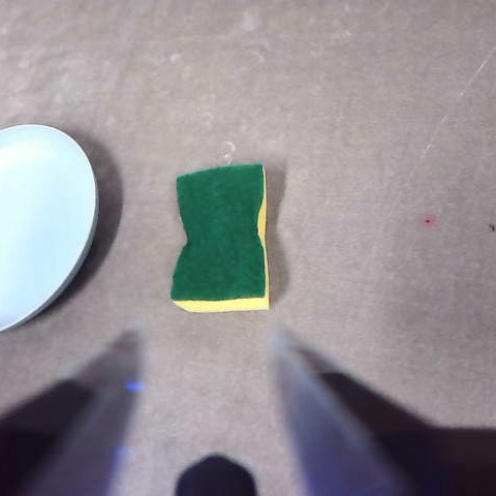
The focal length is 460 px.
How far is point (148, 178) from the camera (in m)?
0.40
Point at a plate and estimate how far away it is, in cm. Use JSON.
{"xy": [2, 229], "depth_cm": 43.1}
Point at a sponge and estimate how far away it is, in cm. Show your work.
Pixel: (221, 238)
Endpoints: (217, 166), (220, 311)
Size in pixels = √((220 - 217)² + (311 - 166)²) = 145 px
Real size ≈ 10.4 cm
Depth = focal length · real size / size in pixels = 460 · 10.4 / 145 = 33.0 cm
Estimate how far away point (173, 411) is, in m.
0.32
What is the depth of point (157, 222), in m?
0.38
